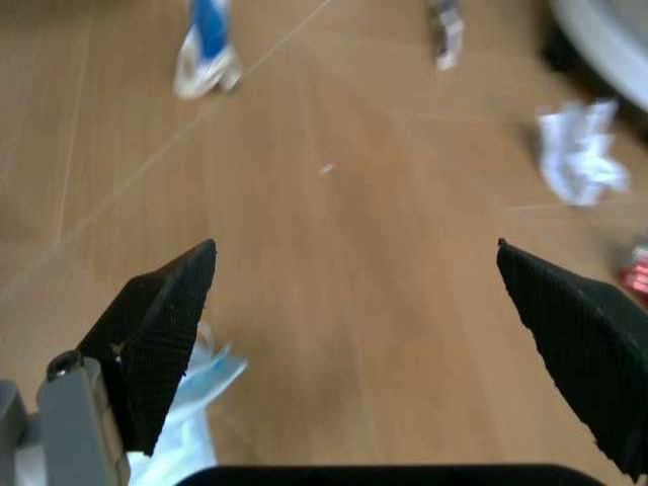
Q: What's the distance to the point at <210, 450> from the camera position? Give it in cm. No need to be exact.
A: Maybe 26cm.
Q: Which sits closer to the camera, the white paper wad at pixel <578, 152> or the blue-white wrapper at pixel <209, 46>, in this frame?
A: The blue-white wrapper is in front.
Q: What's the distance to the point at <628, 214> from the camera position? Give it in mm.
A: That's 513mm.
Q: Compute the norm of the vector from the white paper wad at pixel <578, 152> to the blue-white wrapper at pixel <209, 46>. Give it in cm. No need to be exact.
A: Straight line: 54cm.
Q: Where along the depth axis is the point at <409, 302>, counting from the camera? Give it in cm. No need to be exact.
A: Somewhere near 37cm.
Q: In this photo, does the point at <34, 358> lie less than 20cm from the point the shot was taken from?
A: No
